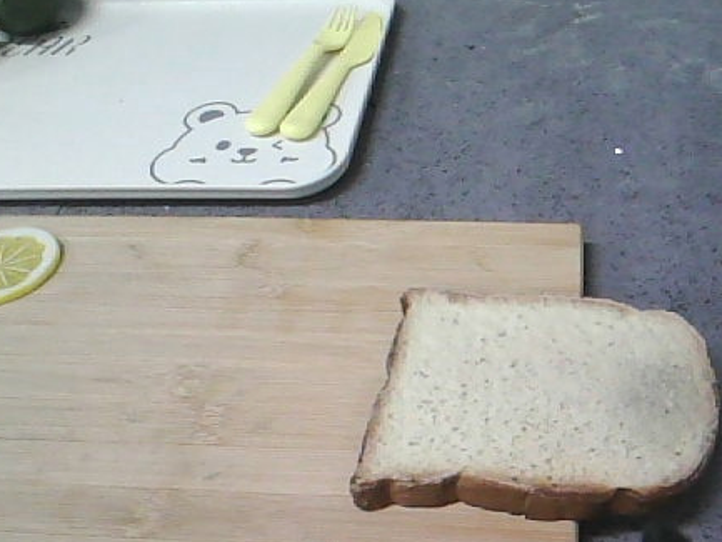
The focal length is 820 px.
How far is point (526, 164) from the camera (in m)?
0.50
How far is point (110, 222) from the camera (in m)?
0.46
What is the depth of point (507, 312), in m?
0.37
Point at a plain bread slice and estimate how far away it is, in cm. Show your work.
Location: (539, 404)
Opposite edges: (377, 397), (717, 417)
Size in pixels = sqrt((717 - 377)^2 + (417 - 397)^2) = 341 px
Physical size: about 13.7 cm
Distance = focal length * physical size / size in pixels = 820 * 13.7 / 341 = 32.9 cm
